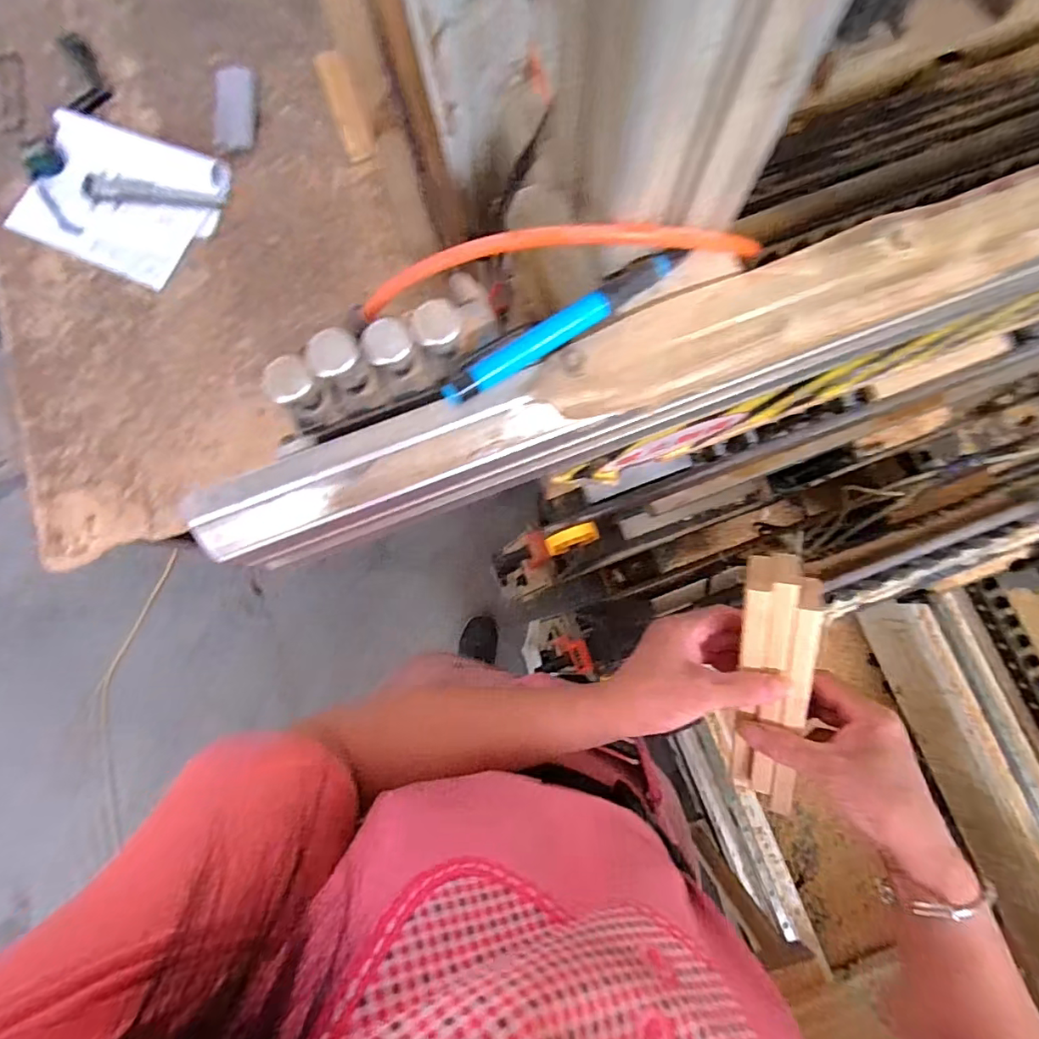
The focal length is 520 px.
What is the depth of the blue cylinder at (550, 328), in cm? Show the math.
Edge pixels: (444, 398), (683, 254)
Actual size ≈ 12.1 cm
Size in pixels = √((683 − 444)² + (398 − 254)²) = 279 px
Depth = focal length × actual size ÷ size in pixels = 520 × 12.1 ÷ 279 = 22.6 cm
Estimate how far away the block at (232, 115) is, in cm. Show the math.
Edge pixels: (234, 65), (233, 154)
Actual size ≈ 14.9 cm
Size in pixels = √((234 − 233)² + (154 − 65)²) = 89 px
Depth = focal length × actual size ÷ size in pixels = 520 × 14.9 ÷ 89 = 87.1 cm
